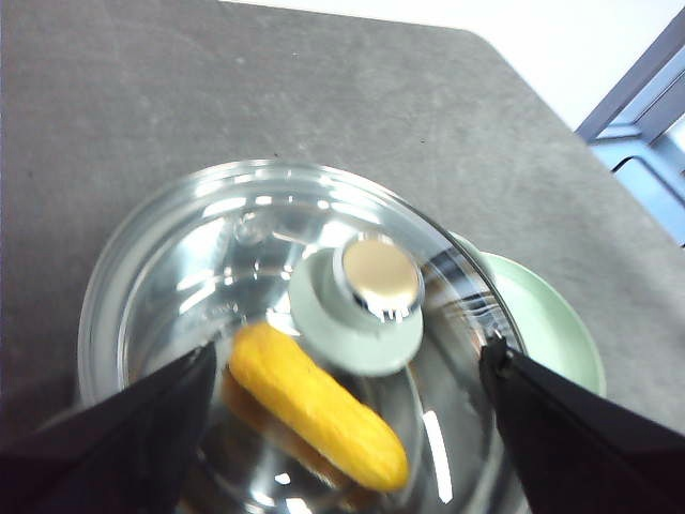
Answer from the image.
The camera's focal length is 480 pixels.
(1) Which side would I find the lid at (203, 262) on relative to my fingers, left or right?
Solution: left
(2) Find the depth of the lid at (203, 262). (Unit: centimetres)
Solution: 30.4 cm
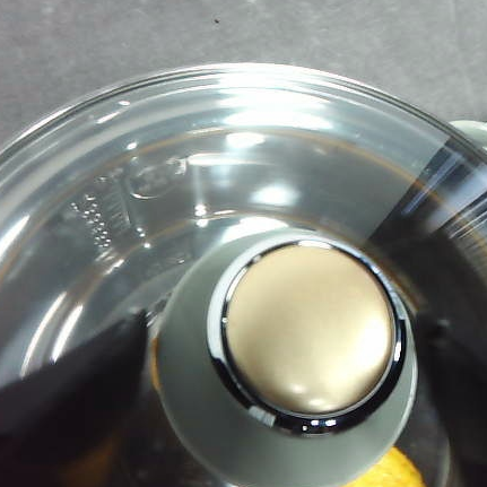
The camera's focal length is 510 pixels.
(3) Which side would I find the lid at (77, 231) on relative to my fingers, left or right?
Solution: left
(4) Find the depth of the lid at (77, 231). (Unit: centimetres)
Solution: 21.0 cm
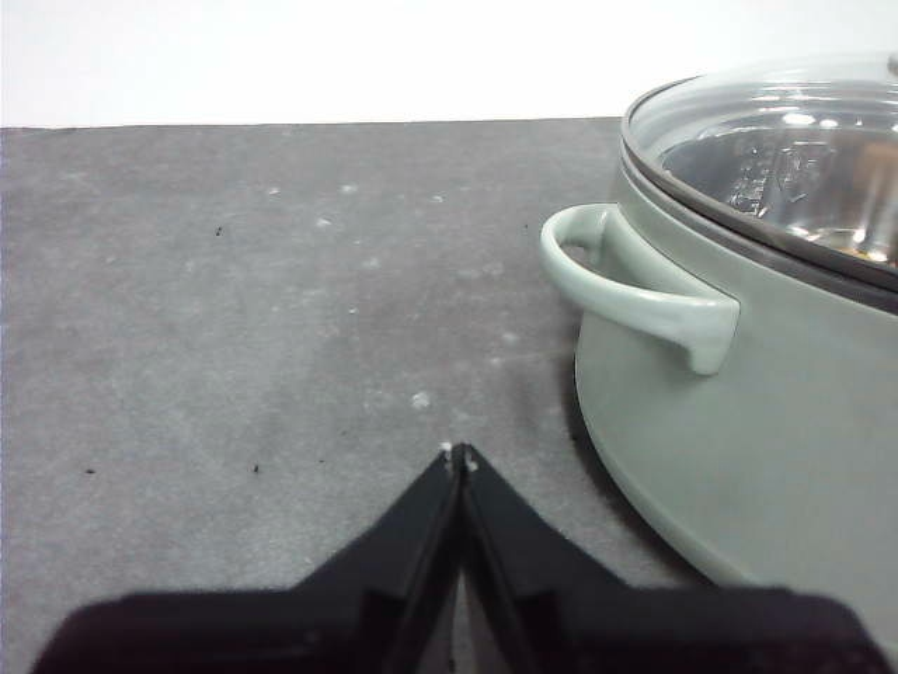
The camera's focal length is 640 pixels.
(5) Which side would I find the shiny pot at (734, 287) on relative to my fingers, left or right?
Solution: right
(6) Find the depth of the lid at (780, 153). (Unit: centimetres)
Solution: 31.1 cm
